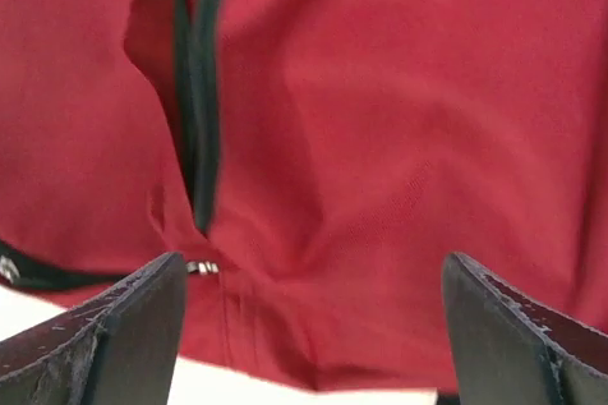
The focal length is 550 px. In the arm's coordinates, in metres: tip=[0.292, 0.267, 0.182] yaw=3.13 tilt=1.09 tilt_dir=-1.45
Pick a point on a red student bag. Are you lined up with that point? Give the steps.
Red student bag: at (311, 79)
Where the gripper would land if lowered straight down: (357, 274)
Offset right in the picture: about -0.019 m
Offset up in the picture: about 0.082 m
Picture right, in the arm's axes = (cos(yaw), sin(yaw)) = (cos(3.13), sin(3.13)) = (-1.000, 0.012)
Picture up, in the arm's axes = (-sin(yaw), cos(yaw)) = (-0.012, -1.000)
Move = offset right * picture right + offset up * picture up = -0.019 * (-1.000, 0.012) + 0.082 * (-0.012, -1.000) = (0.018, -0.082) m
New position = tip + move = (0.292, 0.267) + (0.018, -0.082) = (0.310, 0.185) m
Distance to move = sqrt(0.018^2 + (-0.082)^2) = 0.084 m
Lined up (within 0.02 m)? 0.084 >= 0.02, so no
